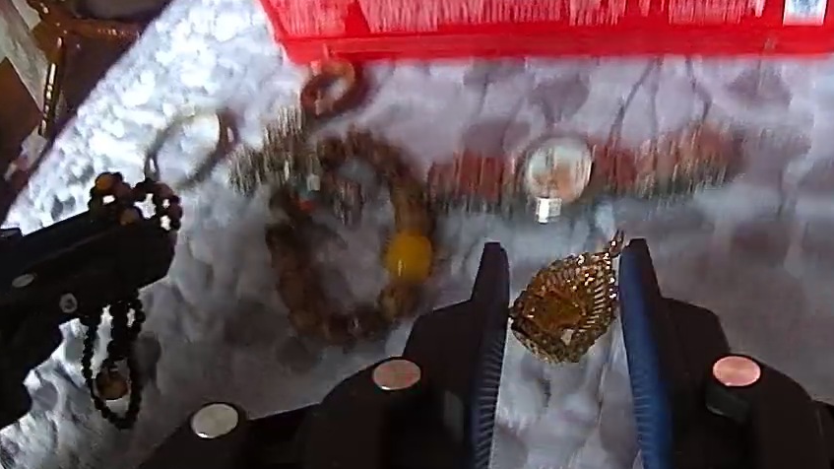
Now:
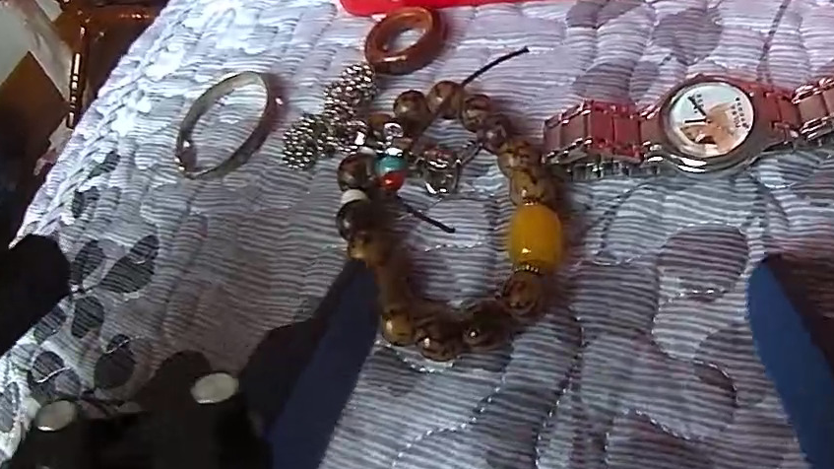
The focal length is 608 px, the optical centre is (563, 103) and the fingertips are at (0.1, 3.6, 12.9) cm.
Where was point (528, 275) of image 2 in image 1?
[399, 284]
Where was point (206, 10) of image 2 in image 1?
[174, 46]
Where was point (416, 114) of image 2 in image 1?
[332, 155]
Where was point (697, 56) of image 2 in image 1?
[563, 116]
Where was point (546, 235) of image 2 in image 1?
[418, 255]
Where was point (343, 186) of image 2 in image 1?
[272, 210]
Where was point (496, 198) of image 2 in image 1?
[387, 226]
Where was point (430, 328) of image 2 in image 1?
[325, 322]
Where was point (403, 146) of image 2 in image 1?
[320, 180]
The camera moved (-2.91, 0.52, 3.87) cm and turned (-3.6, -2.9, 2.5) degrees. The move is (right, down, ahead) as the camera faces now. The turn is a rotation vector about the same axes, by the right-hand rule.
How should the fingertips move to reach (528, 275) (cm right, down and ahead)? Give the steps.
Same point in image 1: (399, 284)
Lens distortion: too large to triangulate
Depth ≈ 13.4 cm
Right of the camera = (x - centre x) × depth / focal length = (528 - 563) × 13.4 / 608 = -0.8 cm
Down from the camera = (y - centre y) × depth / focal length = (275 - 103) × 13.4 / 608 = 3.8 cm
Offset = (right, down, depth) - fingertips = (-0.8, 3.8, 13.4) - (0.1, 3.6, 12.9) = (-0.9, 0.2, 0.5) cm
If I closed now, would that point be between the fingertips? yes
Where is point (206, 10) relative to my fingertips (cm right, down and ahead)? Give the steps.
Same point in image 1: (174, 46)
Lens distortion: too large to triangulate
Depth ≈ 26.9 cm
Right of the camera ≈ -18.3 cm
Down from the camera ≈ -4.8 cm
Offset = (right, down, depth) - fingertips = (-18.3, -4.8, 26.9) - (0.1, 3.6, 12.9) = (-18.4, -8.4, 14.0) cm
If I closed now, would that point be between the fingertips? no
